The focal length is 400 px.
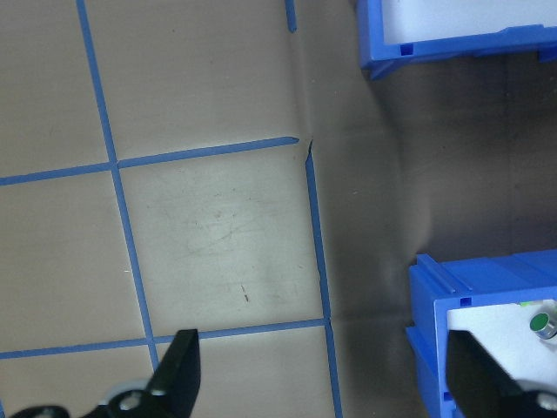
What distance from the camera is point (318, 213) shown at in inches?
19.66

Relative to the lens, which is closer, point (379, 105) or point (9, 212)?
point (379, 105)

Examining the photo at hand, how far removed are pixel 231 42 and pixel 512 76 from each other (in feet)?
1.066

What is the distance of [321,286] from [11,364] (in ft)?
1.455

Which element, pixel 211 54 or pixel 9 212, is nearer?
pixel 211 54

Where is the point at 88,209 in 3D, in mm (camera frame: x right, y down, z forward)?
(-246, 0, 512)

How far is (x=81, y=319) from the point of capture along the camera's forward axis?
539 millimetres

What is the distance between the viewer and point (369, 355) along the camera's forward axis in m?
0.531

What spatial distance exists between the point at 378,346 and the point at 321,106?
31.5 cm

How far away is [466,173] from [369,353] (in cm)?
26.0

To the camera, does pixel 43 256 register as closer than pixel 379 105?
No

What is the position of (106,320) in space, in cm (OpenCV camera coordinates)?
(-23.5, 14.9, 53.8)

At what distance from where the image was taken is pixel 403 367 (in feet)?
1.744

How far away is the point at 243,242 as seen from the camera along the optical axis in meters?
0.510

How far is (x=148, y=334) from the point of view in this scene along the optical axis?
539 millimetres

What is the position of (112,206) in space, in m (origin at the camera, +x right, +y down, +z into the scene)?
(-0.214, -0.003, 0.509)

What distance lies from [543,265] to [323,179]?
26.2 centimetres

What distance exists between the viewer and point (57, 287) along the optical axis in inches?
20.97

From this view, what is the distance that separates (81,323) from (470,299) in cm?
48.0

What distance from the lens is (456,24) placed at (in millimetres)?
446

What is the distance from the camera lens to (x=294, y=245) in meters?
0.508
